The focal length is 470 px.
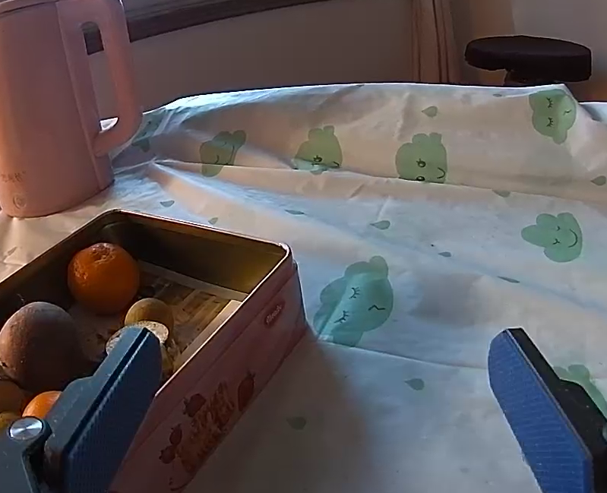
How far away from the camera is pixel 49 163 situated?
15.93 inches

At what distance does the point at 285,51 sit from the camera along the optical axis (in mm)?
1598

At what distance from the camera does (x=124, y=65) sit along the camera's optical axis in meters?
0.392

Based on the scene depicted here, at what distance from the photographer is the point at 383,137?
0.390 metres

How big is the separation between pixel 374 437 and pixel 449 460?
33 mm

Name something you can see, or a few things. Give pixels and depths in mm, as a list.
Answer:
- pink rectangular tin [210,402]: 181 mm
- pink kettle [47,106]: 383 mm
- round purple fruit [37,341]: 198 mm
- tangerine [103,277]: 259 mm
- dark stool [526,55]: 1681 mm

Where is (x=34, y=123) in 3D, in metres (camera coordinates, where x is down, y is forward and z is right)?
(-0.112, 0.383, -0.260)

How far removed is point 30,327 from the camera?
0.199 m

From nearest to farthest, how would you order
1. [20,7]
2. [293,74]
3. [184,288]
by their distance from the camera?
[184,288], [20,7], [293,74]

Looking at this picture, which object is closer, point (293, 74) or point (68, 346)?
point (68, 346)

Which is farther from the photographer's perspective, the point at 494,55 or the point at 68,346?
the point at 494,55

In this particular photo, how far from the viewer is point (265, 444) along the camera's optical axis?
7.39 inches

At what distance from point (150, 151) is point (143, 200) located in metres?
0.094

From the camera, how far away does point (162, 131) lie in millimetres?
473

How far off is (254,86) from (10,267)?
1.333 m

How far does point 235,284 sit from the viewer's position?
0.908 ft

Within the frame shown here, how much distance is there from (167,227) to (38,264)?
86 mm

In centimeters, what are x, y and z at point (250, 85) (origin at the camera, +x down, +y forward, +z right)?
(-54.8, 152.5, -18.6)
